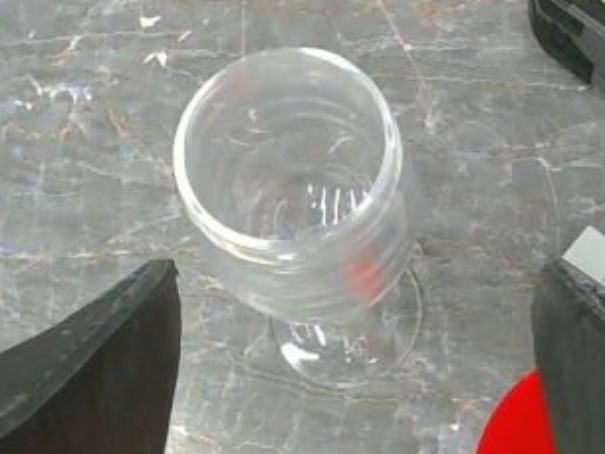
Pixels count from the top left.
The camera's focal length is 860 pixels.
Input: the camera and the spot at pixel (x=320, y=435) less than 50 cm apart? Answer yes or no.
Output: yes
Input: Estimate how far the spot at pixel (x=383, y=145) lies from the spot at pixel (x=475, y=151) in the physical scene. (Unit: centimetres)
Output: around 20 cm
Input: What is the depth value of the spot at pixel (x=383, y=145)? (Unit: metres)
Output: around 0.22 m
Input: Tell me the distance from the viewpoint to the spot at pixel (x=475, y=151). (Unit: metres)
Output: around 0.41 m
